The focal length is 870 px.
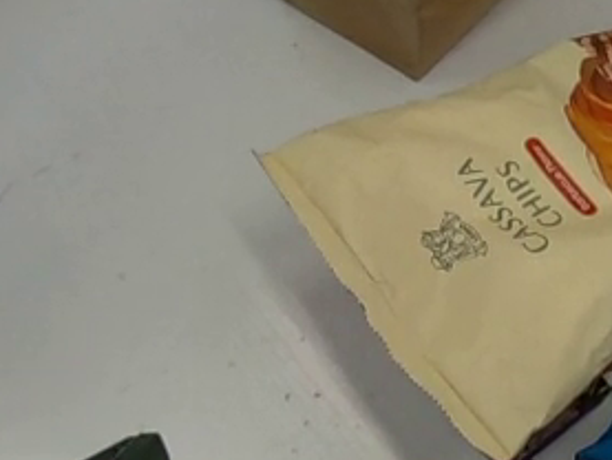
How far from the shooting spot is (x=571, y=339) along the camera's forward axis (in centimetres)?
36.1

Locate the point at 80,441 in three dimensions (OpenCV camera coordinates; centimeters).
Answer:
(-11.7, 11.1, 46.2)

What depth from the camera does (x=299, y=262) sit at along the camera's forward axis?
49.9cm

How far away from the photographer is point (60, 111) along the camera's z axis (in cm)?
58.1

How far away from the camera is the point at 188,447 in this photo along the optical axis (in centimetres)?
45.1

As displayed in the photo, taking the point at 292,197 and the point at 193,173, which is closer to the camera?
the point at 292,197

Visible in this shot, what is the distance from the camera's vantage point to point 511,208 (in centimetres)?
41.0

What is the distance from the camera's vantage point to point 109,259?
51.8 cm

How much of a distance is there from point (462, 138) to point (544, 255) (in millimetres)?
78

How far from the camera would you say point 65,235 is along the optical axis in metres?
0.531

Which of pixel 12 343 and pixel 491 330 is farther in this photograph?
pixel 12 343

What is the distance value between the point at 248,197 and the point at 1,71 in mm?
198

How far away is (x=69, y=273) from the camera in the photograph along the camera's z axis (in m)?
0.517

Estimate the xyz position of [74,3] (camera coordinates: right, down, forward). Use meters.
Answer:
(-0.153, -0.150, 0.630)

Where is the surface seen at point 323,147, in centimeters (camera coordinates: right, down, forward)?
(1.0, -3.9, 43.0)

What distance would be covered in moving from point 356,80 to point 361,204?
0.565 feet

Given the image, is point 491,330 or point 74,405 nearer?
point 491,330

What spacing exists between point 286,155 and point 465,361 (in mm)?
137

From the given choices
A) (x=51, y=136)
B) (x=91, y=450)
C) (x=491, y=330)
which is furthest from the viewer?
(x=51, y=136)

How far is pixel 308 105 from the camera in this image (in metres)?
0.558

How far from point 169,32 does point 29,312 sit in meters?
0.212

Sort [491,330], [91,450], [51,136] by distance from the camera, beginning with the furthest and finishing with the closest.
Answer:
[51,136] > [91,450] > [491,330]

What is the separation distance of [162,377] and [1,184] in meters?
0.170
